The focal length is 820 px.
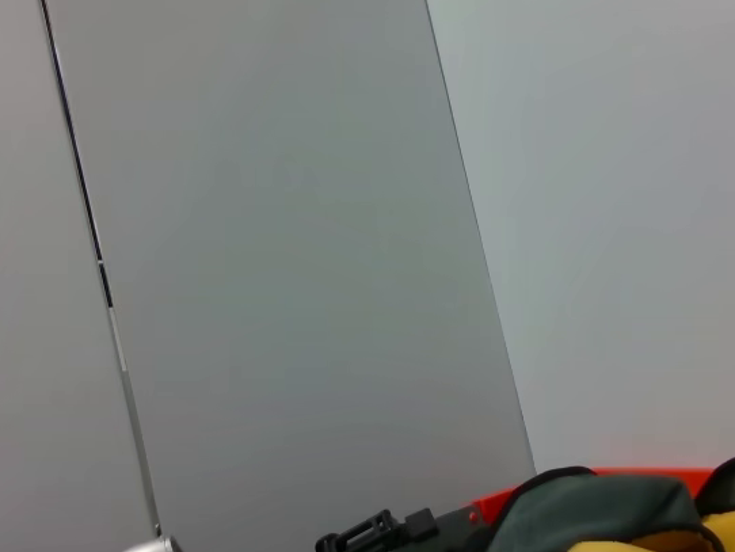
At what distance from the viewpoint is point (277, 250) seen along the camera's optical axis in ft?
2.686

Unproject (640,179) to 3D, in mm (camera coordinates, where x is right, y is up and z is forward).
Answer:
(227, 80, 682)

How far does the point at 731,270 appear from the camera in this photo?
61.6 centimetres

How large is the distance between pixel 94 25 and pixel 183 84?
9.9cm

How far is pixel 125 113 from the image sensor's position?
2.632 feet

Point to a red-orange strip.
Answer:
(670, 474)

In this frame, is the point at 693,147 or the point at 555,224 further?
the point at 555,224

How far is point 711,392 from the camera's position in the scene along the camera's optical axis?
0.644 m

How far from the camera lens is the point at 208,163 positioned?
81.5cm

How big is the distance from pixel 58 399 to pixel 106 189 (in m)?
0.199

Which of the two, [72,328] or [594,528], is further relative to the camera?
[72,328]

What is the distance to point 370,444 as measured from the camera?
2.660 ft

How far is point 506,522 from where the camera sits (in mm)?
590

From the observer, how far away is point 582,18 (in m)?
0.720

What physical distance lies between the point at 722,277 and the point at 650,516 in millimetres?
200

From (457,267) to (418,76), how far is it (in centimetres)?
21.4

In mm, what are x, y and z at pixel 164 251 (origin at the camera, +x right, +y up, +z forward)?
(-193, 23, 789)
